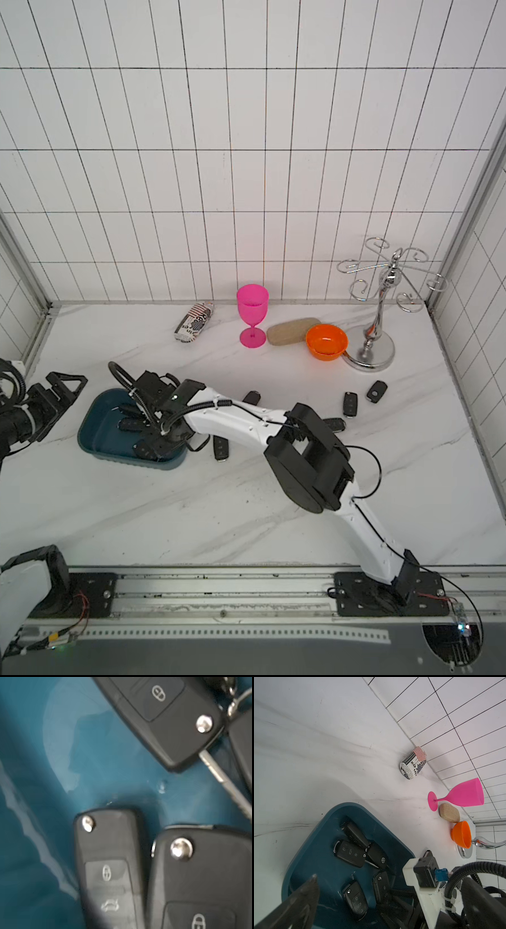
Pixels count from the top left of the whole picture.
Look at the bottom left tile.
[INFO] the spot at <190, 708> range from camera: 4.1 in.
[INFO] sensor-to-spot at <194, 886> distance: 2.8 in.
[INFO] camera-to-spot at <43, 779> distance: 5.9 in.
[INFO] the spot at <122, 871> distance to camera: 4.5 in.
[INFO] the spot at <202, 708> ↔ the spot at <178, 696> distance: 0.4 in.
[INFO] the spot at <178, 696> camera range: 4.1 in.
[INFO] the spot at <202, 708> distance from viewpoint: 4.0 in.
[INFO] the spot at <242, 763> distance to camera: 3.8 in.
